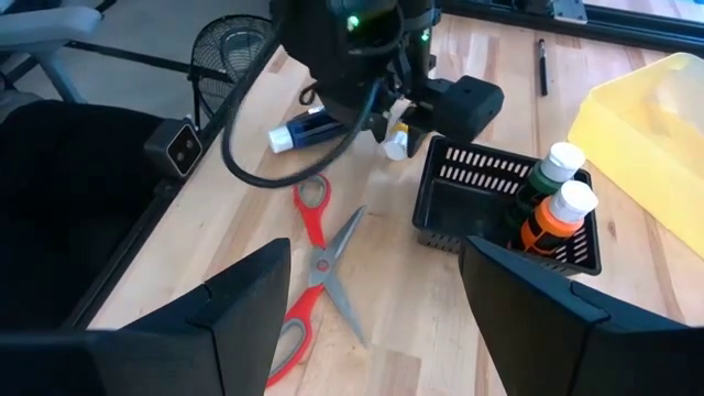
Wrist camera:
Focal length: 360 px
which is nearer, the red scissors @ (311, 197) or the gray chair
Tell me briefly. Going with the red scissors.
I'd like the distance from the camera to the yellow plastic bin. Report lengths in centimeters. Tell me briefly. Maybe 45.2 centimetres.
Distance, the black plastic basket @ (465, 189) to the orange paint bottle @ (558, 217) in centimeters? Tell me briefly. I'd say 11.9 centimetres.
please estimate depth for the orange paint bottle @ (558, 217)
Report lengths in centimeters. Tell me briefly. Maybe 27.6 centimetres.
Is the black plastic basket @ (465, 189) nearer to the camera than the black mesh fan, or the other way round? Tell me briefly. The black plastic basket.
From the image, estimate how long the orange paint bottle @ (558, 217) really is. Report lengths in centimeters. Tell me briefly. Around 7.5 centimetres, longest side.
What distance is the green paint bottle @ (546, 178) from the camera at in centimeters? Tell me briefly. It's 30.1 centimetres away.
